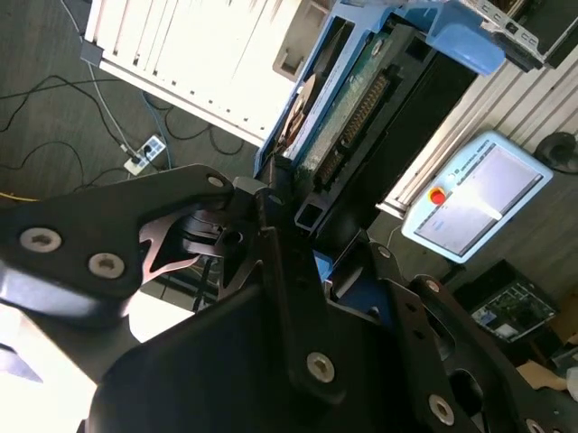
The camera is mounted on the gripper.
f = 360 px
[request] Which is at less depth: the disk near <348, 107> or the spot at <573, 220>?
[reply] disk near <348, 107>
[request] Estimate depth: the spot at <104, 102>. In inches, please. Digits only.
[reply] 61.7
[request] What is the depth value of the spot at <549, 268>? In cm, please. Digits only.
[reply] 205.5
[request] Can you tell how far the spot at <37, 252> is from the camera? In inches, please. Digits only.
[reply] 2.6
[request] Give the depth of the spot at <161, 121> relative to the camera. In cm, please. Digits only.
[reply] 161.6
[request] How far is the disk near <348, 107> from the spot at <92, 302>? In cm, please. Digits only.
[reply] 9.7
